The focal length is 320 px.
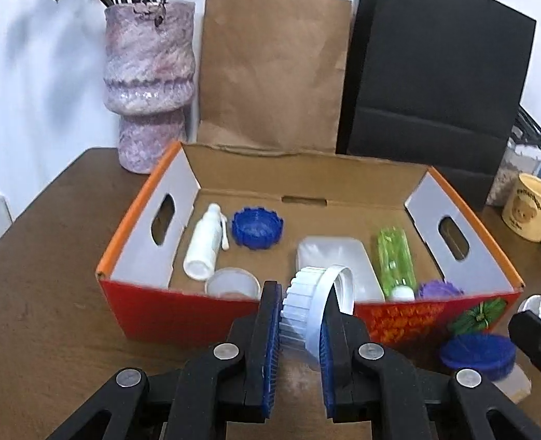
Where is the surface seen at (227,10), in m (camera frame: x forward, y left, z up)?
(0.363, 0.063, 0.281)

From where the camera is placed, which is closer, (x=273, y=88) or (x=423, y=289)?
(x=423, y=289)

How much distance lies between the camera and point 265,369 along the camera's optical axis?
0.235ft

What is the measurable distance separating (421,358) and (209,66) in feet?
1.412

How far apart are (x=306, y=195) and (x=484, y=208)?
310 millimetres

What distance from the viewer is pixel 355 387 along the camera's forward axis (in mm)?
65

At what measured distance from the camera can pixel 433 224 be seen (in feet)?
1.136

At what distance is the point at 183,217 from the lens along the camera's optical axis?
0.336 metres

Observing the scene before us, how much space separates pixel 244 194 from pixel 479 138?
342 millimetres

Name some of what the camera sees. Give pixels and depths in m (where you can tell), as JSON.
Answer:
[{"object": "round clear cup", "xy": [234, 282]}, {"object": "cardboard box", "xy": [175, 314], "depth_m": 0.197}, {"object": "table", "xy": [40, 345], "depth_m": 0.200}]

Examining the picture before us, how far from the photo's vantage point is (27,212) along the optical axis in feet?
1.096

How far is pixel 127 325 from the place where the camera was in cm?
21.3

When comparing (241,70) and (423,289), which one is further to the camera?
(241,70)

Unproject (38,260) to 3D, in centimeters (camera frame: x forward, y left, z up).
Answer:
(27.4, 25.0, -4.6)

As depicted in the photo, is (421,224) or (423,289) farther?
(421,224)

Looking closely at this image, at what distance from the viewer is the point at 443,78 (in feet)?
1.112

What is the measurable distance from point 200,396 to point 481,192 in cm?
50.6

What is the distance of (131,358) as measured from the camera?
212 mm
